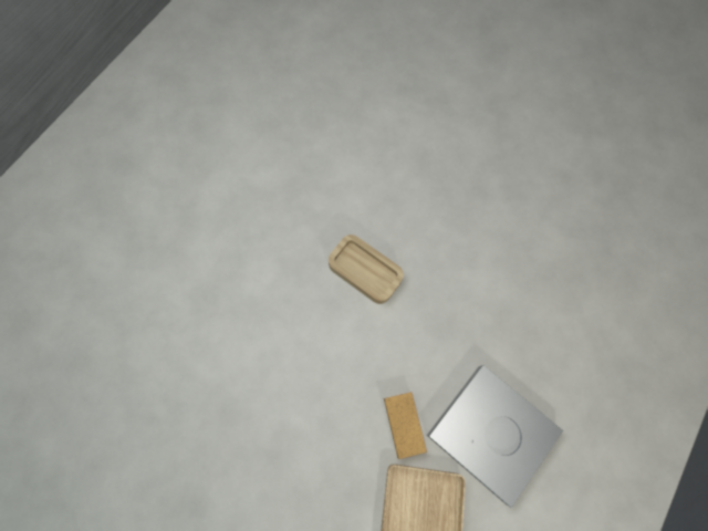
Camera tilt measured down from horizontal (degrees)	73 deg
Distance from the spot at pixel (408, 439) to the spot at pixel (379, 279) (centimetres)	23 centimetres
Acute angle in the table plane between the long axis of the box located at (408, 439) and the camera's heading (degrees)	17 deg
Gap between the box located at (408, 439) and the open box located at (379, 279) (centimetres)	13 centimetres
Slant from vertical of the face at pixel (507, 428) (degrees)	90 deg
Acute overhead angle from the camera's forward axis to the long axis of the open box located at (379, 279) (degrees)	57 deg
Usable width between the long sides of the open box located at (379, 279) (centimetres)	4 centimetres
